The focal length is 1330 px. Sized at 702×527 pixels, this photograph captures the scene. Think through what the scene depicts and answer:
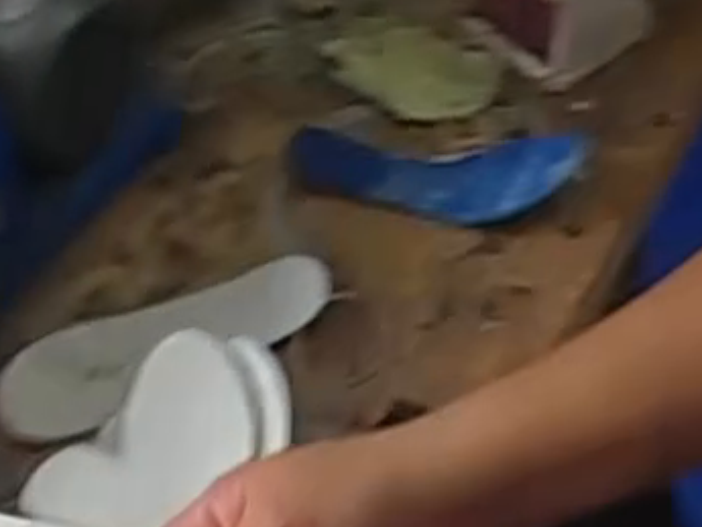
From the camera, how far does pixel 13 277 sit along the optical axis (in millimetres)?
964

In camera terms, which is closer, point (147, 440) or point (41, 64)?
point (147, 440)

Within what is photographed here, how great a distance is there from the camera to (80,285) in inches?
38.51

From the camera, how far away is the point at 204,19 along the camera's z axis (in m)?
1.18

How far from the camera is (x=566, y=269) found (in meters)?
0.97

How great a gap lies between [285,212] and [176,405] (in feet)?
0.78

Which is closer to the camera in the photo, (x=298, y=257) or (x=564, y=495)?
(x=564, y=495)

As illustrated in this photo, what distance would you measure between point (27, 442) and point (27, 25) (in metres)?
0.28

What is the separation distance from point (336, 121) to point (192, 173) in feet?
0.41

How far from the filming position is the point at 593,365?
0.49m

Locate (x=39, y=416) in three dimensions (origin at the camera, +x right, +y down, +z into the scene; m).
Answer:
(-0.202, 0.099, 0.889)

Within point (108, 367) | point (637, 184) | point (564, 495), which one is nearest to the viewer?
point (564, 495)

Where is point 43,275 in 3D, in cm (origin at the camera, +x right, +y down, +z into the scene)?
(-22.1, 0.8, 97.8)

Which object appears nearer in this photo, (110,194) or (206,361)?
(206,361)

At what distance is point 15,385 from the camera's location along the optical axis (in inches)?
35.14

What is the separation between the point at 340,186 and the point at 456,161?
0.306 ft

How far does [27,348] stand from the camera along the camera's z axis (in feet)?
2.98

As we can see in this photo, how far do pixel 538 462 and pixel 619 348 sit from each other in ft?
0.17

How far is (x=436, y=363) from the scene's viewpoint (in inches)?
36.07

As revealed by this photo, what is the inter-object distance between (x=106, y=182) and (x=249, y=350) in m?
0.25

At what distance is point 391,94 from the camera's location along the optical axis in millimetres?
1091

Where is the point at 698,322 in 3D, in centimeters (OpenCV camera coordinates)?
(13.0, 2.2, 49.1)

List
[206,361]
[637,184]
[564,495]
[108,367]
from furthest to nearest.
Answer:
[637,184] > [108,367] > [206,361] > [564,495]
